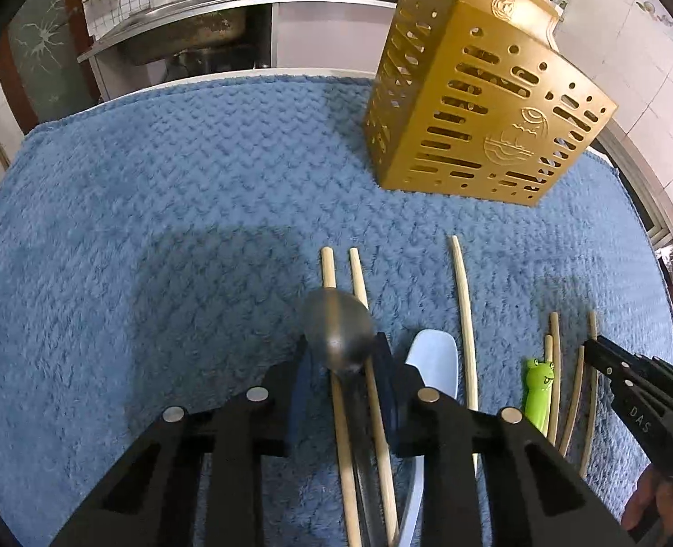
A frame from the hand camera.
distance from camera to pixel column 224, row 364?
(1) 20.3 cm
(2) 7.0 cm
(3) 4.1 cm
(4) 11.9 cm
4
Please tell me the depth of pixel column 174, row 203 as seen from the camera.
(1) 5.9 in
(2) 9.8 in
1
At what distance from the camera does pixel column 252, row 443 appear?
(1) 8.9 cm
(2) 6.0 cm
2
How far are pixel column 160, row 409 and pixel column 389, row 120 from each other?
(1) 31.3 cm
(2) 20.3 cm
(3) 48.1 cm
2
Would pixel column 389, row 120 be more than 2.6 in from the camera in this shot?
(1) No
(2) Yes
2
